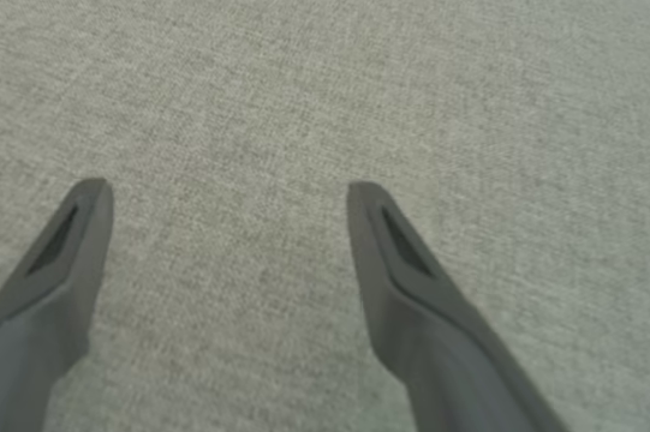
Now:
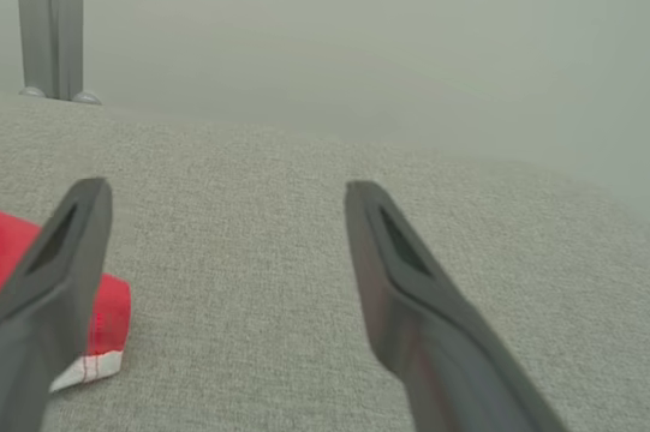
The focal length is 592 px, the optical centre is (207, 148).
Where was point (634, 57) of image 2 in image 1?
out of view
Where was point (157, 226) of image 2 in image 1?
[504, 91]
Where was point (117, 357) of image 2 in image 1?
hidden
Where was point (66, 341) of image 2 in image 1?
on the gripper
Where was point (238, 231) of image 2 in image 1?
out of view
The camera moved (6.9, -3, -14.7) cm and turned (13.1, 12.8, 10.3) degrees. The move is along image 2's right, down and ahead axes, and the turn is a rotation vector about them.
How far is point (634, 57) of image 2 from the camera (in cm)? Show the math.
In image 1: out of view, so can't triangulate
Depth ≈ 71.6 cm
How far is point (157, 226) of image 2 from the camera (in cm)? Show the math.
In image 1: (504, 91)
Lens distortion: small
Corrected for the turn = (504, 91) rotated by (-13.1, -12.8, -10.3) degrees = (350, 189)
Disparity in x = 350 - 157 = 193 px
Pixels from centre = 350 - 207 = 143 px
Depth = (focal length * move right - pixels from centre * move ahead) / disparity = (592 * 6.9 - 143 * (-14.7)) / 193 = (4084.8 - (-2102.1)) / 193 = 6186.9 / 193 = 32.1 cm
